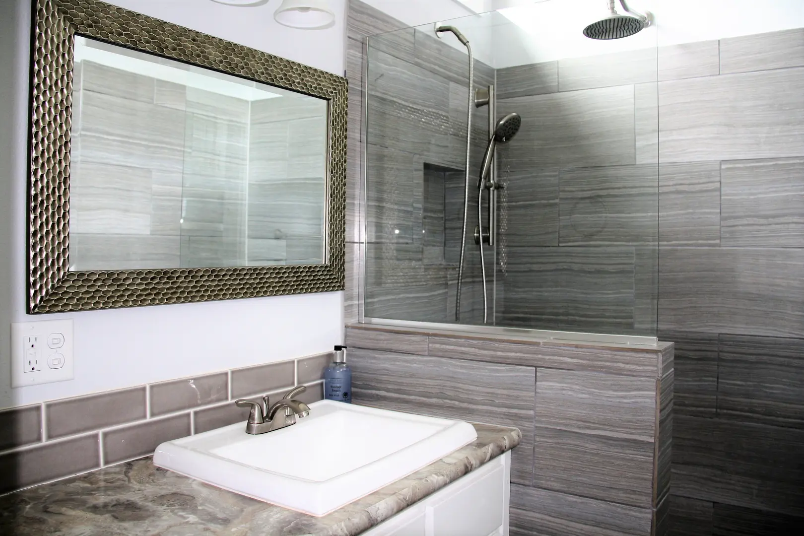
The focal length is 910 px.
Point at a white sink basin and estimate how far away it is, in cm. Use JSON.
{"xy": [317, 455], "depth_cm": 192.3}
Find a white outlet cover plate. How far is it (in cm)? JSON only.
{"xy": [43, 352], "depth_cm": 165.5}
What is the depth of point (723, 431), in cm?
273.6
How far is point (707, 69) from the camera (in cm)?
271.0
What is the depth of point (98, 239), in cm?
171.2
